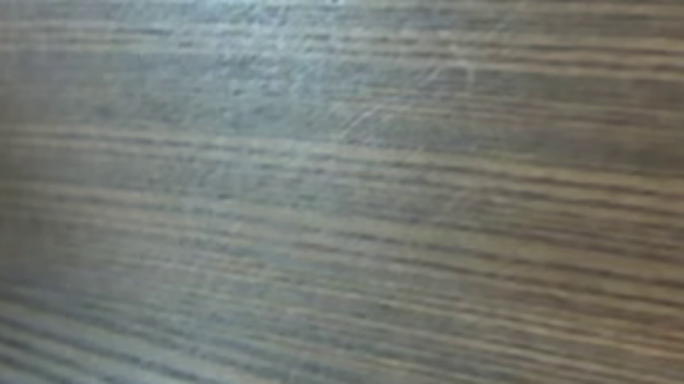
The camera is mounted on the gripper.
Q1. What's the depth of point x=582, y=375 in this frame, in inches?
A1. 4.7 inches

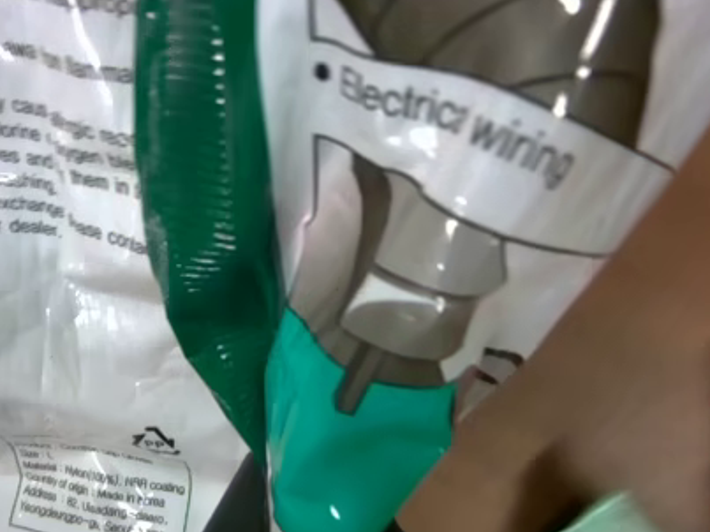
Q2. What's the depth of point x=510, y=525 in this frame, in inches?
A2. 9.8 inches

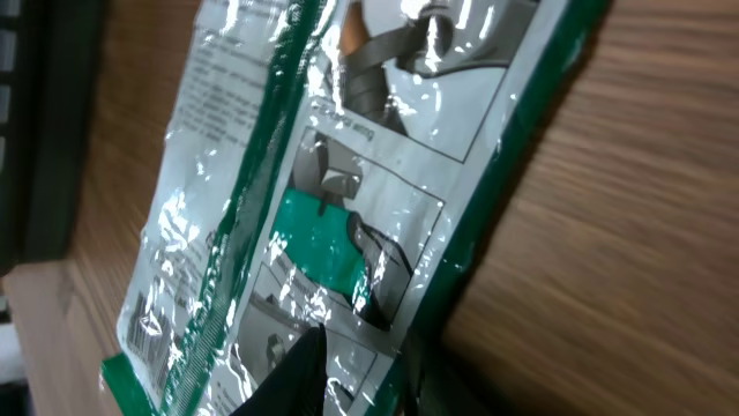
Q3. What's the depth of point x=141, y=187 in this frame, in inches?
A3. 8.6 inches

